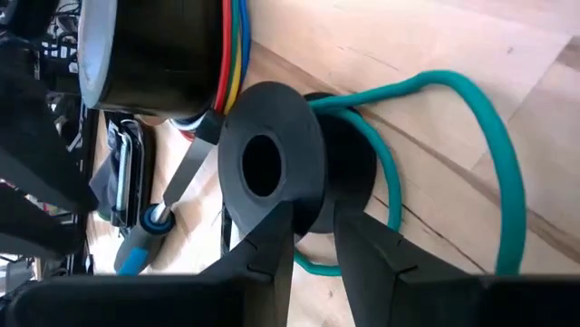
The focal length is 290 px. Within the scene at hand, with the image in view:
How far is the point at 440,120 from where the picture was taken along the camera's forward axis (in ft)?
0.331

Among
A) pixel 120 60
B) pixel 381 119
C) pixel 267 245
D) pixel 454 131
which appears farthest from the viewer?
pixel 120 60

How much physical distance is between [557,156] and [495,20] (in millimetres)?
44

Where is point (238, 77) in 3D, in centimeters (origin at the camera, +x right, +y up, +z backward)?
(-3.1, 5.3, -18.6)

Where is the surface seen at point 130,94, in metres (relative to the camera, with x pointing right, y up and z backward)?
(-0.094, 0.040, -0.173)

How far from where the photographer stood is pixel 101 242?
561mm

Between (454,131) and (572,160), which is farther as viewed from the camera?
(454,131)

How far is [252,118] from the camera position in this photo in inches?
4.88

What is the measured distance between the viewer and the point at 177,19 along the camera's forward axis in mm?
167

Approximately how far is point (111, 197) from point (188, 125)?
256 mm

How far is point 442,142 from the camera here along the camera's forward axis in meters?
0.101

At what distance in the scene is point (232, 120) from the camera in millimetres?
134

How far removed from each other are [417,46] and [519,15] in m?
0.030

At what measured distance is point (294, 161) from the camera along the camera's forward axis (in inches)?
4.19

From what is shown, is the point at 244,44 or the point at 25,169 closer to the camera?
the point at 25,169

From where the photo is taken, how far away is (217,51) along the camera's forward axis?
189 millimetres

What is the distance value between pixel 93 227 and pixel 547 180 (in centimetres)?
73.5

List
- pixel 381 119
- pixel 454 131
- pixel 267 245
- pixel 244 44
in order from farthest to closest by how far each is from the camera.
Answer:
1. pixel 244 44
2. pixel 381 119
3. pixel 454 131
4. pixel 267 245

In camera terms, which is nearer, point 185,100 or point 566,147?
point 566,147

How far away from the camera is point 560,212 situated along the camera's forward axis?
0.078m

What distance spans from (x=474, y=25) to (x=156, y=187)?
31.3 cm

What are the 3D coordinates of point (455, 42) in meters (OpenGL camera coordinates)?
(0.056, 0.040, -0.097)

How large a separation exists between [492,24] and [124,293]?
114 mm
